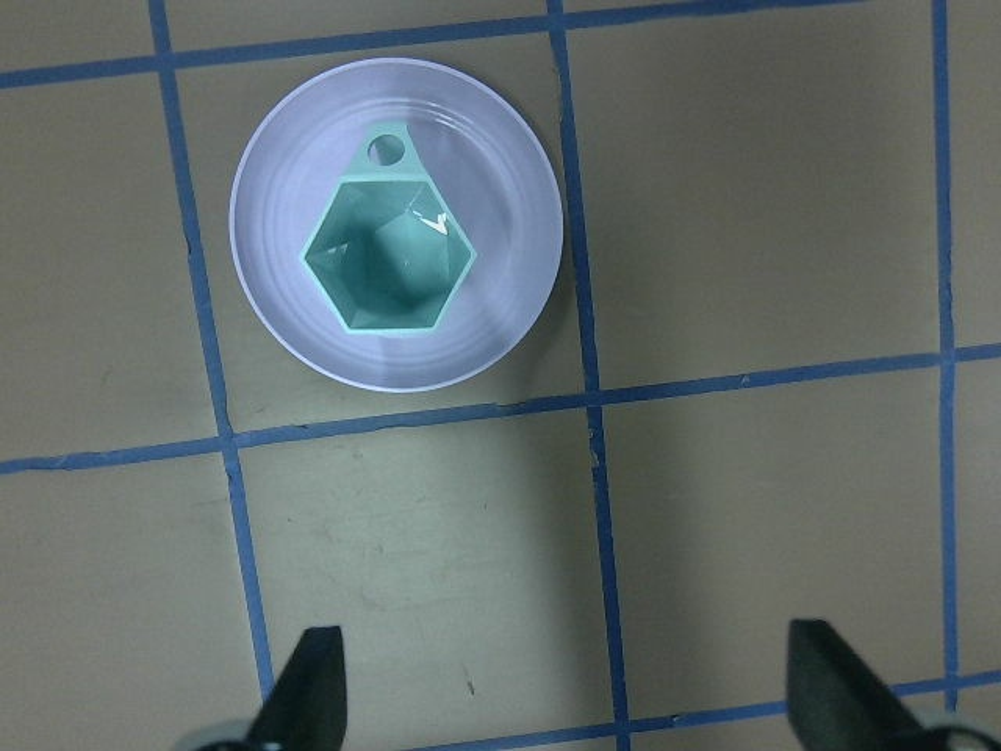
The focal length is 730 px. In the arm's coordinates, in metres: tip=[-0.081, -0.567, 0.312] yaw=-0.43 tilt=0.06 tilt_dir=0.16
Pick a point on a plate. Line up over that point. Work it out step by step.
Plate: pixel (480, 152)
Spot straight below the gripper: (503, 426)
Offset right in the picture ≈ -0.012 m
Offset up in the picture ≈ 0.174 m
Picture right, in the arm's axes = (cos(yaw), sin(yaw)) = (cos(-0.43), sin(-0.43)) = (0.909, -0.417)
Picture up, in the arm's axes = (-sin(yaw), cos(yaw)) = (0.417, 0.909)
Move = offset right * picture right + offset up * picture up = -0.012 * (0.909, -0.417) + 0.174 * (0.417, 0.909) = (0.062, 0.163) m
Goal = tip + move = (-0.081, -0.567) + (0.062, 0.163) = (-0.019, -0.404) m
Length of the move = sqrt(0.062^2 + 0.163^2) = 0.174 m
Lined up before moving (within 0.02 m)? 0.174 >= 0.02, so no
